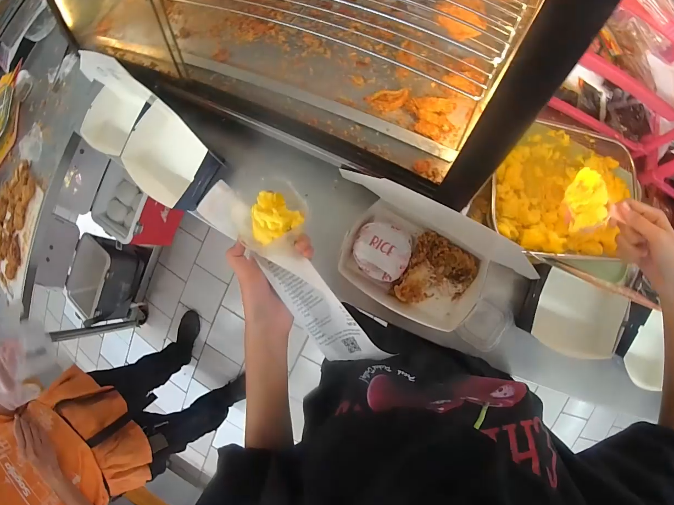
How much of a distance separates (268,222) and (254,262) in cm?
4.6

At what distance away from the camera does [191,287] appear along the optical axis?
144.7cm

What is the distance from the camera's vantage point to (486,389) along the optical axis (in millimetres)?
311

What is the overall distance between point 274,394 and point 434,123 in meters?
0.366

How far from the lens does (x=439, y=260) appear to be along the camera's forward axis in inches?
19.12

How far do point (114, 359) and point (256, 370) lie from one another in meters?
1.764

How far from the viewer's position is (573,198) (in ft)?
0.892

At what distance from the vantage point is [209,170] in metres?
0.513

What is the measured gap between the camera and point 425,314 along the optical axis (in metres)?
0.484

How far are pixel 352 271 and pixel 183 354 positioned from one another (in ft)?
4.162

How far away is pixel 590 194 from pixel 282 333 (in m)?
0.351

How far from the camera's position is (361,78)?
1.309 ft

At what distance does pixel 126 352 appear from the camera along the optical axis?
5.044 feet

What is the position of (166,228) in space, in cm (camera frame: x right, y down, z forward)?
(-68.6, -8.2, 123.4)

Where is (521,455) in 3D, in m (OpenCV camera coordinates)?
(0.138, 0.168, 0.204)

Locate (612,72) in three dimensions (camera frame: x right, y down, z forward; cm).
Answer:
(38.1, -24.8, 30.5)

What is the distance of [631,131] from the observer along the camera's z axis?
40.5 centimetres

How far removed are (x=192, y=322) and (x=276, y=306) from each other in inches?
51.90
